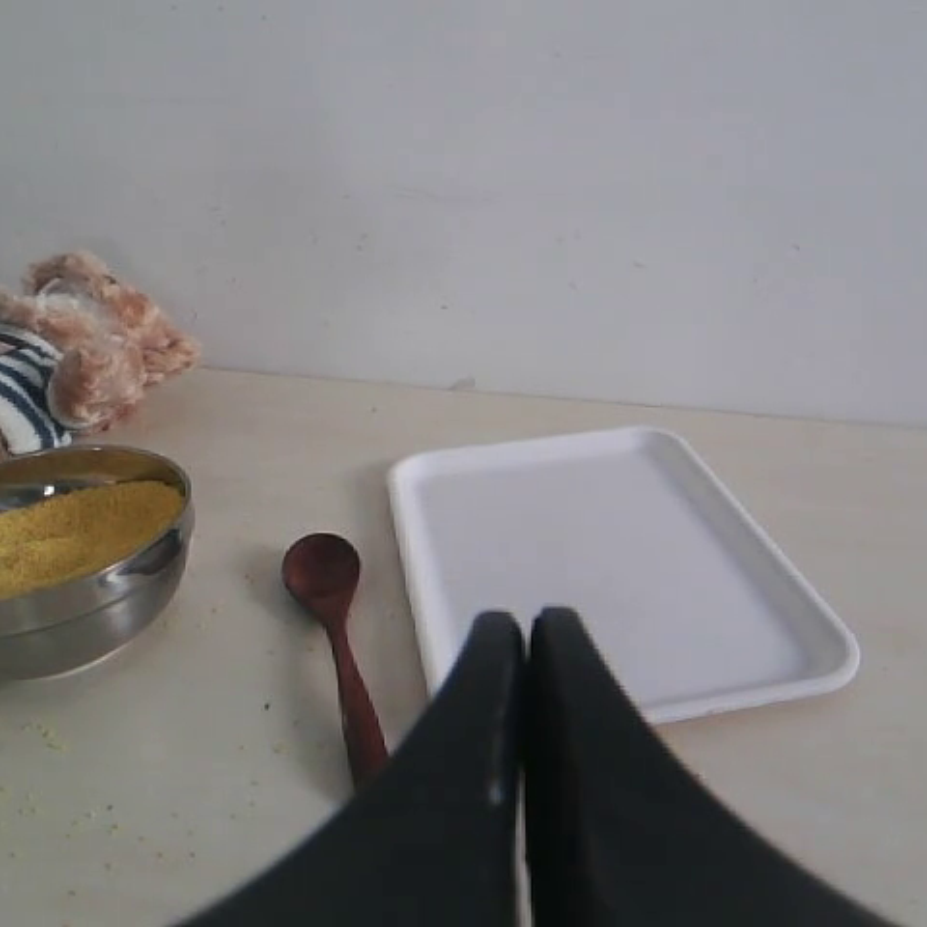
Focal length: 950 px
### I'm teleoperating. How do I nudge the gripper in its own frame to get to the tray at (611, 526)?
5.1 cm to the right, 18.0 cm down, 40.1 cm forward

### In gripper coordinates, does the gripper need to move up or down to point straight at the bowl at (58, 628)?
down

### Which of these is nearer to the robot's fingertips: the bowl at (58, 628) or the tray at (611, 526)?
the bowl

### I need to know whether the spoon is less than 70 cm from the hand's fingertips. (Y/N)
Y

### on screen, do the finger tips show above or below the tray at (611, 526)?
below

